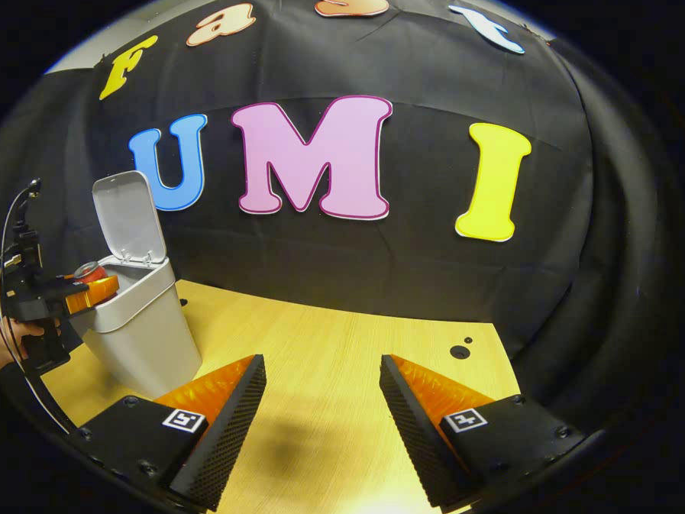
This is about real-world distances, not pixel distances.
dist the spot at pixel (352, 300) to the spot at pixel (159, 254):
49.5 cm
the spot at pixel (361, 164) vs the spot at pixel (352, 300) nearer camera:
the spot at pixel (361, 164)
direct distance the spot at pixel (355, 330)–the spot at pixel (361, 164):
45.4 cm
